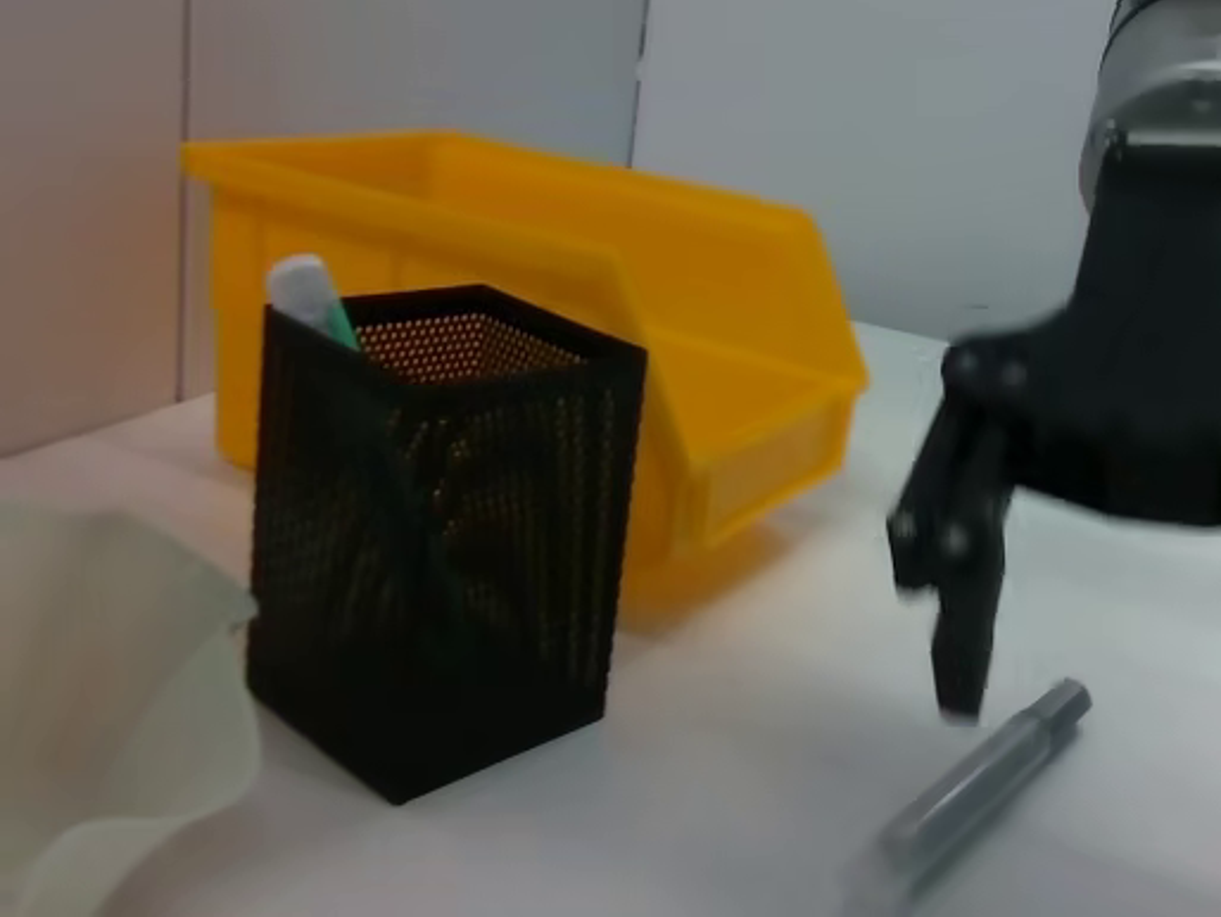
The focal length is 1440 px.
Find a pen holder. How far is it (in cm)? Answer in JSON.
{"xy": [445, 471], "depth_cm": 33.3}
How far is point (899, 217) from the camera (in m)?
0.944
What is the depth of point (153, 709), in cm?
31.3
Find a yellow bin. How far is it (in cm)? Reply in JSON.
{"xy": [709, 276], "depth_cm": 56.0}
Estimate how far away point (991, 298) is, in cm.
94.7
